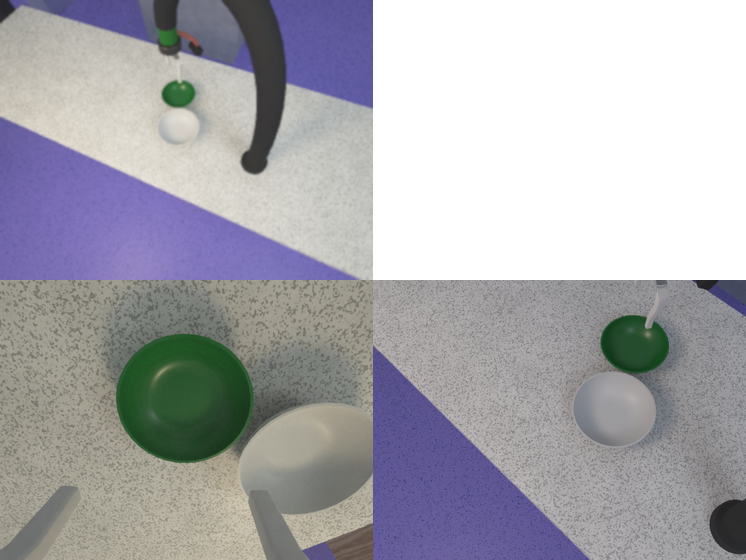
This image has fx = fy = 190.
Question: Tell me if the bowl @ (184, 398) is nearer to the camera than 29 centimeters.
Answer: yes

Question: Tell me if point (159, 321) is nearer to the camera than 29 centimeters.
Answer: yes

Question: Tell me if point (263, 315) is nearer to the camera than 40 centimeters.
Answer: yes

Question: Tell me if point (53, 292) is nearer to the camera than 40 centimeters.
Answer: yes

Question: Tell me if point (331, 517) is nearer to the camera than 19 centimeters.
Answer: no

